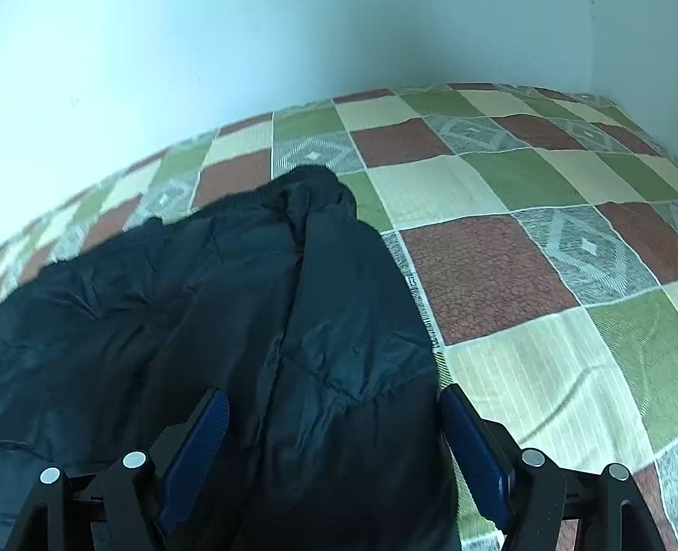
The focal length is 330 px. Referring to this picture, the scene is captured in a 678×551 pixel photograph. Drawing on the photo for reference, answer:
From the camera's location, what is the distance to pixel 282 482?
0.117 meters

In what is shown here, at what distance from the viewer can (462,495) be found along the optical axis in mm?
119

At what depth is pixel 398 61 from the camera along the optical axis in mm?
491

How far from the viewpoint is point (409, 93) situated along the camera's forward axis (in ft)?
1.546

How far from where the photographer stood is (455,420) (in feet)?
0.340

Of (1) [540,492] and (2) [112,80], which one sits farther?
(2) [112,80]

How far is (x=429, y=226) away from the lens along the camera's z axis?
249 mm

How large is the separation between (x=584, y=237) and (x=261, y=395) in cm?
26.2

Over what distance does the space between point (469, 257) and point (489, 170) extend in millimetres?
129

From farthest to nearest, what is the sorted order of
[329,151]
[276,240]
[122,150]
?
[122,150] > [329,151] > [276,240]

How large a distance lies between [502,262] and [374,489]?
0.170 meters

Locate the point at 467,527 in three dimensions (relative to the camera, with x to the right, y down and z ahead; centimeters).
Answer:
(5.9, 11.1, 10.8)

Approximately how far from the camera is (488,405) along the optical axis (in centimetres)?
14.8

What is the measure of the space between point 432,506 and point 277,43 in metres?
0.620

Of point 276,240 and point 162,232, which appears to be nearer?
point 276,240

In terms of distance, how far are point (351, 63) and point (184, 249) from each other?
0.463 meters

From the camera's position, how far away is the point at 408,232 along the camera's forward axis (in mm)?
248

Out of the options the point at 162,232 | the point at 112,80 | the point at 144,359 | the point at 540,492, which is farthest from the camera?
the point at 112,80

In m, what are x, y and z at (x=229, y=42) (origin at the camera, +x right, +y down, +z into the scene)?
(-0.185, -0.407, 0.444)

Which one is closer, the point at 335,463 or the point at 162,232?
the point at 335,463

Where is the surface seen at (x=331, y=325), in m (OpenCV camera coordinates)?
(-0.004, 0.024, 0.156)

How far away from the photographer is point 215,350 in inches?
6.15

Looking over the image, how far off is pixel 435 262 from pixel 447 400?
126 mm
